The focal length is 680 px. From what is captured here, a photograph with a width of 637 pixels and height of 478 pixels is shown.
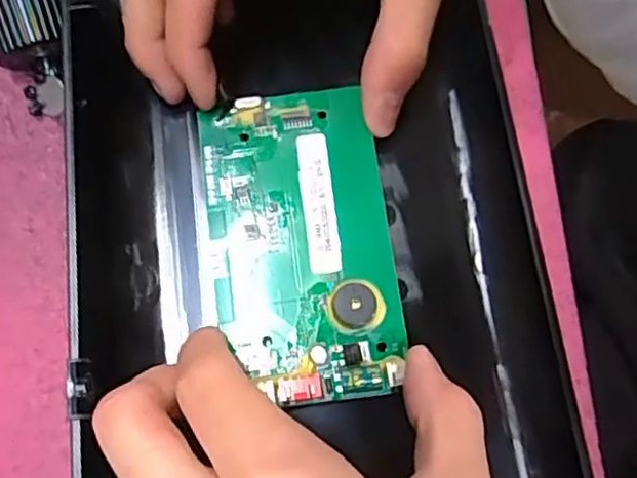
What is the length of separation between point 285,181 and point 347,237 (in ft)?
0.10

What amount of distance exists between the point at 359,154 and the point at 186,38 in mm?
70

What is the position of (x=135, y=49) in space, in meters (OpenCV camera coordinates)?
(-0.062, -0.065, 0.231)

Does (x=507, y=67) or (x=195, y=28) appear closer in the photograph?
(x=195, y=28)

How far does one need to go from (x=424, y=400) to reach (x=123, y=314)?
0.10 m

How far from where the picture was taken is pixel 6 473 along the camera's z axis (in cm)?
21.8

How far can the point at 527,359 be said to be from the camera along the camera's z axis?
250mm

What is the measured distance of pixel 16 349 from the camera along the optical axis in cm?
22.9

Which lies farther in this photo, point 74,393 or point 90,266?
point 90,266

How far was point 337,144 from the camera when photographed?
0.24 metres

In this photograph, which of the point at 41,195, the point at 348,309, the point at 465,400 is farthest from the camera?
the point at 41,195

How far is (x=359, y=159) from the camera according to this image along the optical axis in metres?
0.24

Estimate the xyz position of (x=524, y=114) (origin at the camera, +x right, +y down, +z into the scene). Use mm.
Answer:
(77, -46, 255)

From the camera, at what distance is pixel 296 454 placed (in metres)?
0.15

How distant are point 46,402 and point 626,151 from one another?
0.37 meters

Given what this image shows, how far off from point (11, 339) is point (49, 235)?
0.124 ft

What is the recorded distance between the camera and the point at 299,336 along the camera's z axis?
218 mm

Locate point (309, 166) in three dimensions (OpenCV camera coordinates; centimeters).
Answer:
(-0.3, -2.5, 23.5)

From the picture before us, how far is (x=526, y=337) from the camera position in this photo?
0.25 m

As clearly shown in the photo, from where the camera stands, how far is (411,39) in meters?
0.23

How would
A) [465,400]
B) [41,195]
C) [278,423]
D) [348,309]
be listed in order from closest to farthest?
[278,423]
[465,400]
[348,309]
[41,195]

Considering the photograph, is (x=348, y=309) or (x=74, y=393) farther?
(x=348, y=309)

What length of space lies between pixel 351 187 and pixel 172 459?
0.11m
